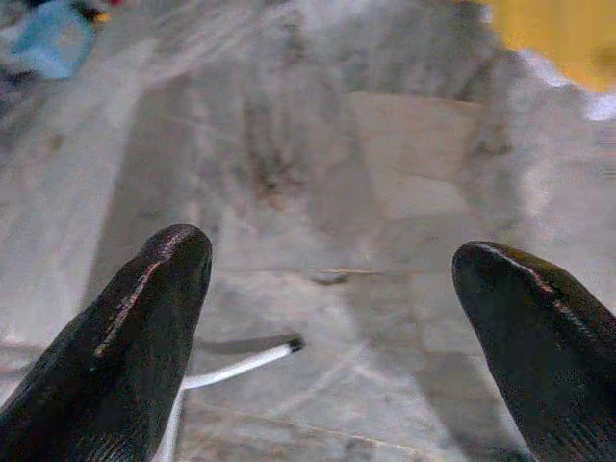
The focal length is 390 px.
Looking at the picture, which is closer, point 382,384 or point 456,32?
point 382,384

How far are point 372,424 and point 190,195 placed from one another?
2.383ft

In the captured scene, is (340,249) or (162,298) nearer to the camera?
(162,298)

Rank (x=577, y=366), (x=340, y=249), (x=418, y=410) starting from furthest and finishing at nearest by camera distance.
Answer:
(x=340, y=249) > (x=418, y=410) > (x=577, y=366)

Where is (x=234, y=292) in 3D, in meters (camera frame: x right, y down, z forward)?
(-0.174, 0.141, 0.891)

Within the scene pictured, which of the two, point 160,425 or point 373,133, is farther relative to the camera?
point 373,133

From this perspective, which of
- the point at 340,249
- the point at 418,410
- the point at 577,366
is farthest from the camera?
the point at 340,249

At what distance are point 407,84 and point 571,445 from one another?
972 millimetres

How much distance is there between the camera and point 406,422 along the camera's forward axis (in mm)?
673

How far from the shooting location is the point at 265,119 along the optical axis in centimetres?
107.2

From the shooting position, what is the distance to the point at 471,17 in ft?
3.070

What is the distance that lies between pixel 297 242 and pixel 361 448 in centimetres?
42.5

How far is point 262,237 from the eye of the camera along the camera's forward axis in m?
0.919

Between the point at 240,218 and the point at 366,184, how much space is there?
321 mm

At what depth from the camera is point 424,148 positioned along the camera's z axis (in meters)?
0.856

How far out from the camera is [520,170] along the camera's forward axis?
2.551 feet

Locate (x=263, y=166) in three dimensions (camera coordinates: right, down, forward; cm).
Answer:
(-12.2, -16.5, 100.6)

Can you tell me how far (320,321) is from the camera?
2.610 ft

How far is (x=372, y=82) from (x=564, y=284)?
0.990m

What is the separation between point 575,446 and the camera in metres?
0.062

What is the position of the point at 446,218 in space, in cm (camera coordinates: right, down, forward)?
(27.6, -2.5, 79.4)

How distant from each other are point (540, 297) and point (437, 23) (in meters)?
1.077

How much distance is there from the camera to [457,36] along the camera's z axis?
93.0 centimetres
